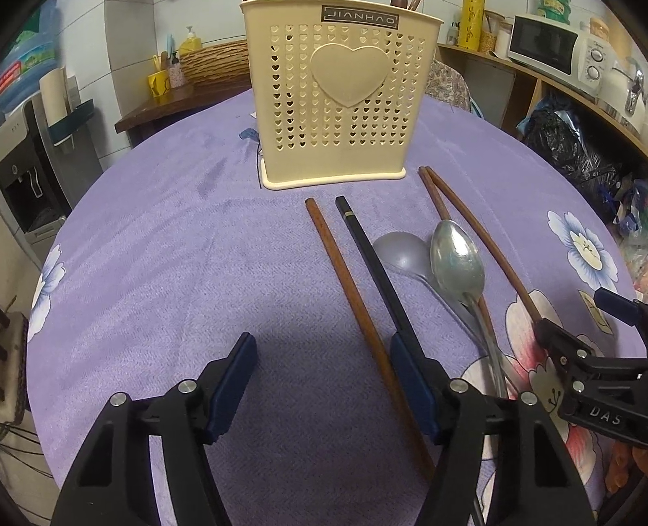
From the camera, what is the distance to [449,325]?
132mm

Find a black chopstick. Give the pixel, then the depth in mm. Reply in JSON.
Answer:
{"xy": [378, 273], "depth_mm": 149}

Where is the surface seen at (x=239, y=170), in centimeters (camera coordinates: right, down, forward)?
(-8.0, -8.8, 22.4)

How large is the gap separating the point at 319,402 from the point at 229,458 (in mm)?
52

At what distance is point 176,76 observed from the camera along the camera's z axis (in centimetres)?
67.9

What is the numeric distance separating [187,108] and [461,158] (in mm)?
704

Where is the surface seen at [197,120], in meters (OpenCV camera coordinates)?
(-0.205, -0.233, 0.337)

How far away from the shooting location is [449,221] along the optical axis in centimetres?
15.4

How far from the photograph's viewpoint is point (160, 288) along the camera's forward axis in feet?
0.462

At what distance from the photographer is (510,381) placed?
105 millimetres

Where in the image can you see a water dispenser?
[21, 169]

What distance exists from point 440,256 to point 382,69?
0.136 m

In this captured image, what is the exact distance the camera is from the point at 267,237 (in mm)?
170

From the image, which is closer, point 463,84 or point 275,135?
point 275,135

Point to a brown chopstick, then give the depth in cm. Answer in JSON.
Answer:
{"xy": [357, 311], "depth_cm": 13.5}

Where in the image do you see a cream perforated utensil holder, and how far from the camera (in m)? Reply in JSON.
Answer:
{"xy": [338, 102], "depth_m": 0.158}

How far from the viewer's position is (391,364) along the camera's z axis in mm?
116

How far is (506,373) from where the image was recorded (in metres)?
0.108

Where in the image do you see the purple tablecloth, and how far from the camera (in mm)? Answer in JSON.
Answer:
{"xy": [164, 248], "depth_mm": 162}

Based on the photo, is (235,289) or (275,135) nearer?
(235,289)

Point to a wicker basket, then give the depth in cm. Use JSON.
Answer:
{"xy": [214, 64], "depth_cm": 51.8}

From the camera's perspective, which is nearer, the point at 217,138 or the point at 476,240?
the point at 476,240

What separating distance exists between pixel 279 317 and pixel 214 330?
0.037m
